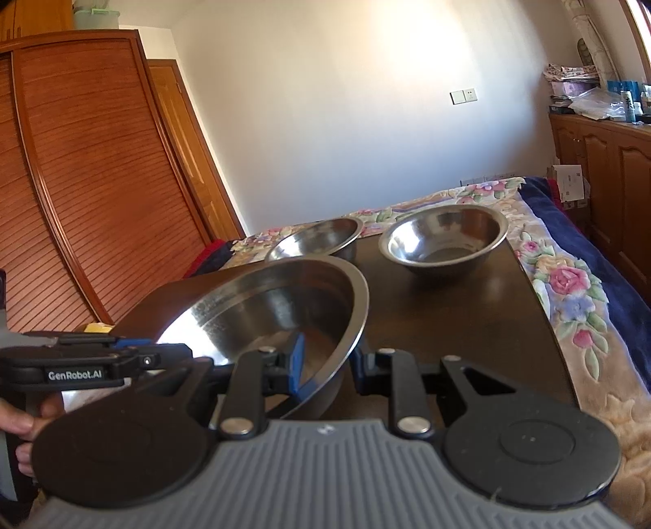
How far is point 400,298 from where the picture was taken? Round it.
Approximately 27 cm.
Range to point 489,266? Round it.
Approximately 26 cm.
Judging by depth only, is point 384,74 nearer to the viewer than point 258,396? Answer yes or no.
No.
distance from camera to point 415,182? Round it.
Approximately 193 cm.
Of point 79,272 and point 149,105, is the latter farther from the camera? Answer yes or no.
Yes.
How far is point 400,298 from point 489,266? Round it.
Approximately 9 cm.
